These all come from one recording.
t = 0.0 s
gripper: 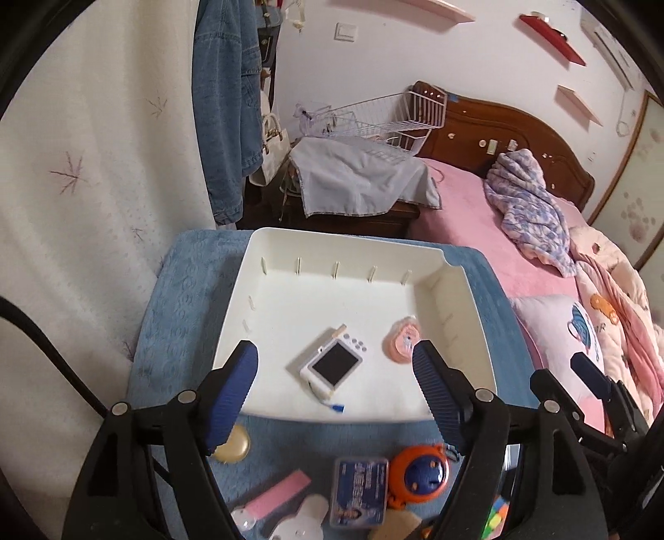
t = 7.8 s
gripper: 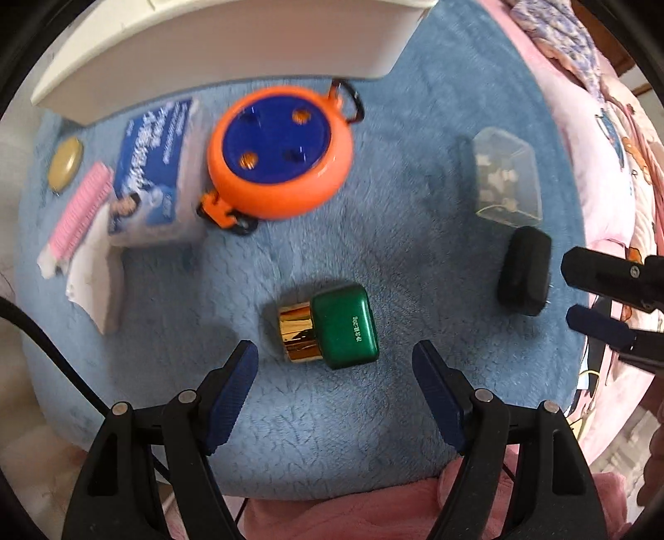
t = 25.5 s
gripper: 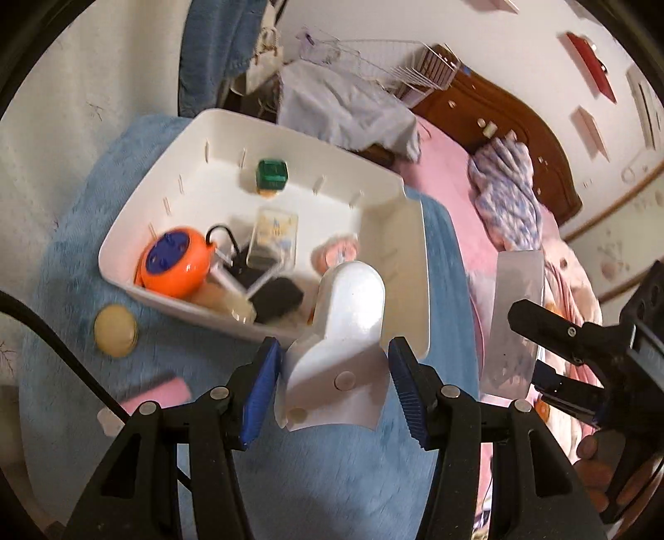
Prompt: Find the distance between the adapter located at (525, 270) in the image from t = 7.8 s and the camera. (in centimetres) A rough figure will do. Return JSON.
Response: {"estimate_cm": 13}

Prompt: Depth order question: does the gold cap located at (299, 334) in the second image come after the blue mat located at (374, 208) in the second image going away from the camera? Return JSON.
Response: {"estimate": false}

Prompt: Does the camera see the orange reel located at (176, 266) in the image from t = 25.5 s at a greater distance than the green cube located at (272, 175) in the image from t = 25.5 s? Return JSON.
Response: {"estimate": false}

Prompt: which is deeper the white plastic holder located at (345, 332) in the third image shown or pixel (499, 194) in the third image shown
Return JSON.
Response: {"estimate": "pixel (499, 194) in the third image shown"}

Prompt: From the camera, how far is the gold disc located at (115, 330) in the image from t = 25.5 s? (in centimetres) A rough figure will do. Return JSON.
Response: {"estimate_cm": 18}

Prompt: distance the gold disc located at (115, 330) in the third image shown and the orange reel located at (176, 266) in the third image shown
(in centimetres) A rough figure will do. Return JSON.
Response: {"estimate_cm": 10}

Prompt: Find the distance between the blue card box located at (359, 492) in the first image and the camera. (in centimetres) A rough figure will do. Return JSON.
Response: {"estimate_cm": 19}

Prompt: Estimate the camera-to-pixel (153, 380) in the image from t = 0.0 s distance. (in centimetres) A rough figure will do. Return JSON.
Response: {"estimate_cm": 26}

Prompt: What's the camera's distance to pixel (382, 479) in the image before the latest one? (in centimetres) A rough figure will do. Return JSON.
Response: {"estimate_cm": 15}

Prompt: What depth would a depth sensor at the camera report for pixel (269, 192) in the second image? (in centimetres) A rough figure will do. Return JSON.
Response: {"estimate_cm": 11}

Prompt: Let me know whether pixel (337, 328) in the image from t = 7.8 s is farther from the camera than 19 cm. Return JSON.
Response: {"estimate": false}

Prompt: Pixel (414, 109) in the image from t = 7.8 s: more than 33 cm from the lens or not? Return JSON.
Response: {"estimate": false}

